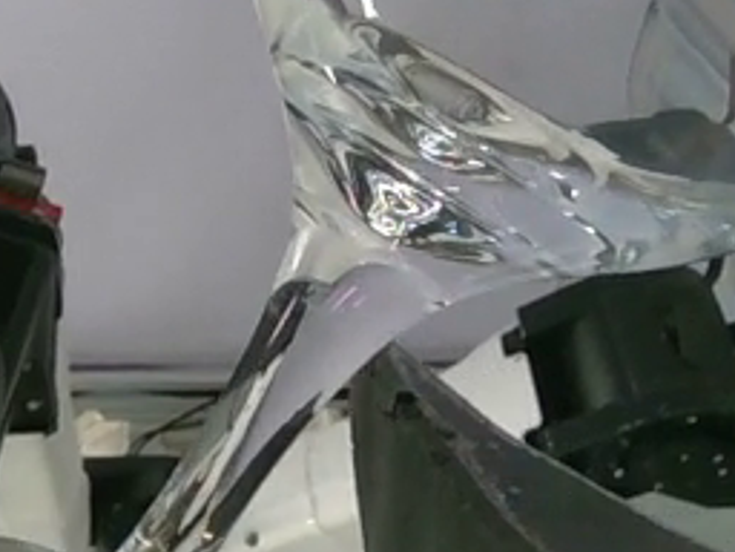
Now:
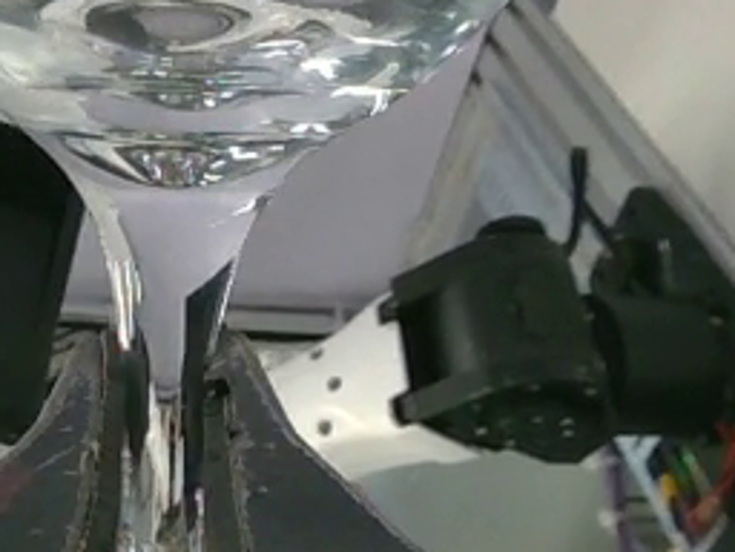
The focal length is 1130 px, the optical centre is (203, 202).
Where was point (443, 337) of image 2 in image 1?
[578, 370]
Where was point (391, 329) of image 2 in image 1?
[520, 361]
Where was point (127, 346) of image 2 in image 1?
moved
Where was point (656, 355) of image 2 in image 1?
out of view
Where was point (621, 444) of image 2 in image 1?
out of view
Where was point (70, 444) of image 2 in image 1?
on the gripper
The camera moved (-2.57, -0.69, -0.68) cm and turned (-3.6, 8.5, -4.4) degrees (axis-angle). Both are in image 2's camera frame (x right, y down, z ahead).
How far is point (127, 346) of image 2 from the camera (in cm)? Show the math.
Match in image 1: it moved, so can't triangulate
Estimated depth ≈ 12.1 cm
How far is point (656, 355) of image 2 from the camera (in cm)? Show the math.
Match in image 1: out of view, so can't triangulate
Estimated depth ≈ 46.6 cm
